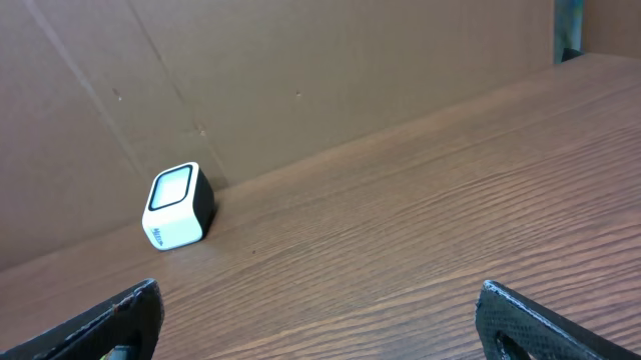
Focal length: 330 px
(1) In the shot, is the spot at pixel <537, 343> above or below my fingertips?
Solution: below
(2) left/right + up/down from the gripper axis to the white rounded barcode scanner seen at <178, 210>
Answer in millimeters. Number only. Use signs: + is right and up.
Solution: [-213, -177]
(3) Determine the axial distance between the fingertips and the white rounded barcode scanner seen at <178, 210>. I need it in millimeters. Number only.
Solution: 354
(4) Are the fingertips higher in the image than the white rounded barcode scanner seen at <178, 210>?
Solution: no
